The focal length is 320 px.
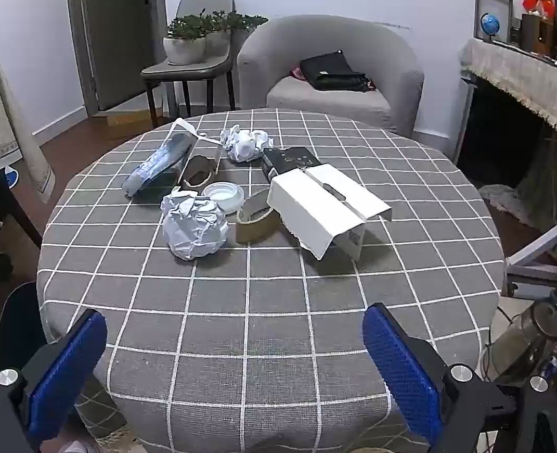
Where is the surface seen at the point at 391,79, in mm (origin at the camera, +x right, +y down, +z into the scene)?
(459, -562, 1102)

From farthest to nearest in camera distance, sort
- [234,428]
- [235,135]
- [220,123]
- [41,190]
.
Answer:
1. [41,190]
2. [220,123]
3. [235,135]
4. [234,428]

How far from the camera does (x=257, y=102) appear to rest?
1.171m

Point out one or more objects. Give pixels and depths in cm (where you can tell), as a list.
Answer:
- black packet (289, 162)
- grey checked cloth (260, 334): 19.2 cm
- crumpled white paper ball (195, 227): 22.2 cm
- white lid (224, 196)
- tape roll (258, 222): 25.3 cm
- blue-white wipes pack (159, 167): 28.1 cm

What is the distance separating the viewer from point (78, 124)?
2028 mm

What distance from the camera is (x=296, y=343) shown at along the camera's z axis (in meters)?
0.187

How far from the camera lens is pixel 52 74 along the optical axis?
1671 millimetres

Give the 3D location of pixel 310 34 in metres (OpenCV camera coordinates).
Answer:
(0.187, -0.941, 1.377)

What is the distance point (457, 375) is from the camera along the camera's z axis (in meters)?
0.071

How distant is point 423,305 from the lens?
0.211m

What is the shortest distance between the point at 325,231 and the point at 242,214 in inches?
3.08

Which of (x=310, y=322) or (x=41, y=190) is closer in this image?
(x=310, y=322)

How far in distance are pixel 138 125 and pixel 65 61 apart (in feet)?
3.090

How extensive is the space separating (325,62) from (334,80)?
210 millimetres

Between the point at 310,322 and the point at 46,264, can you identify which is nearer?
the point at 310,322

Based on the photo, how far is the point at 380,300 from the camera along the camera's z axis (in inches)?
8.51

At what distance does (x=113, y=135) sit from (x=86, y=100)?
0.737m

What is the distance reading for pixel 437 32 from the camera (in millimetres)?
1305
